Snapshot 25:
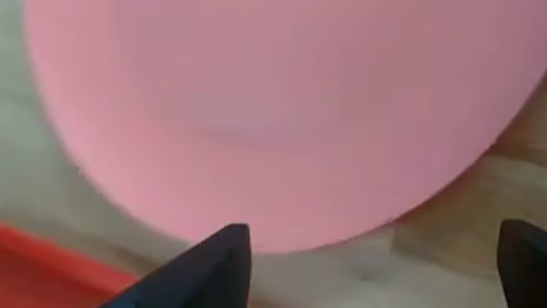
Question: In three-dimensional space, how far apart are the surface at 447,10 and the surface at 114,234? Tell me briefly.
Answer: Just about 18.2 cm.

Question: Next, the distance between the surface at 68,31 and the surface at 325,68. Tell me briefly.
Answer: Just about 14.6 cm.

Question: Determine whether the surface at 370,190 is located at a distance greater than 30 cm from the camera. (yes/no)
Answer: No.

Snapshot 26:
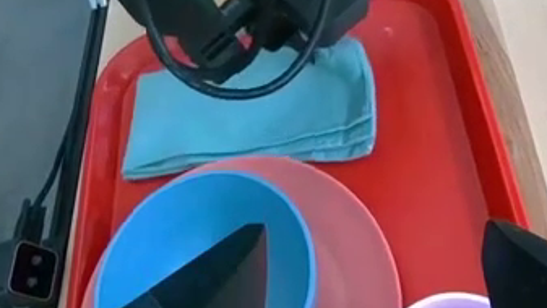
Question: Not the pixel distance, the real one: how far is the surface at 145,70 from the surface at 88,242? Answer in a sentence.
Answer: It's about 18.5 cm.

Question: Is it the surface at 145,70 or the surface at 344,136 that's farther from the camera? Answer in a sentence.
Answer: That's the surface at 145,70.

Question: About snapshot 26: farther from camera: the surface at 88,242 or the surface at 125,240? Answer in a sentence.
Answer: The surface at 88,242 sits farther back.

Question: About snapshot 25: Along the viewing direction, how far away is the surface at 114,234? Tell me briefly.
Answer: Roughly 26.0 cm.

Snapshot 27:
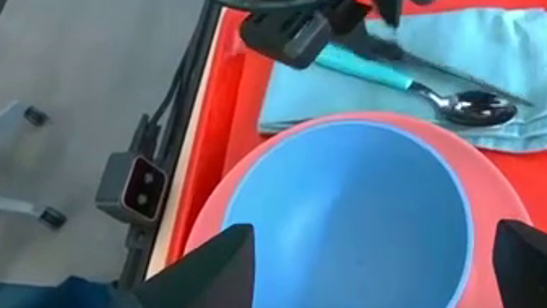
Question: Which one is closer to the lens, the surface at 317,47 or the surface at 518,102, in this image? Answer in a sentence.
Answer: The surface at 317,47 is closest.

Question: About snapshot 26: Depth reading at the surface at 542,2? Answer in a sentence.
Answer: The depth is 43.5 cm.

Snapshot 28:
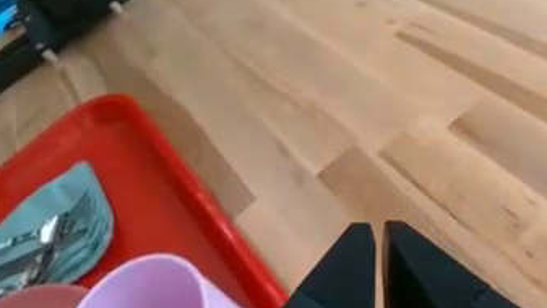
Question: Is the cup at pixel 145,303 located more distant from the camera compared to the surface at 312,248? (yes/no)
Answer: No.

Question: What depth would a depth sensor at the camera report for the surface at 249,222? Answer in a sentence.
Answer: The surface at 249,222 sits about 39.5 cm away.

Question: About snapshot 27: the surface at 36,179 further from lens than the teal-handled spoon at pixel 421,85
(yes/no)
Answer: Yes.

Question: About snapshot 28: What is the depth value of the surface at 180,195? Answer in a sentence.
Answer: I'd say 43.3 cm.

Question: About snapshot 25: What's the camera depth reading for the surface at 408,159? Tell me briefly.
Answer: Close to 19.5 cm.

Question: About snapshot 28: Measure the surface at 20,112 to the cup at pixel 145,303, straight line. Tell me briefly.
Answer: Looks like 46.7 cm.

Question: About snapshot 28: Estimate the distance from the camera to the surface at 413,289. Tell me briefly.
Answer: Estimated at 7.4 cm.

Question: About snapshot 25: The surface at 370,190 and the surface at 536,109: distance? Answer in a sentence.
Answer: It's about 6.7 cm.

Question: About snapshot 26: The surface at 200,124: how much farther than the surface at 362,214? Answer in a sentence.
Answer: The surface at 200,124 is 10.4 cm farther back.

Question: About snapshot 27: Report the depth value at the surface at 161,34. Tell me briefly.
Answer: Estimated at 181.3 cm.

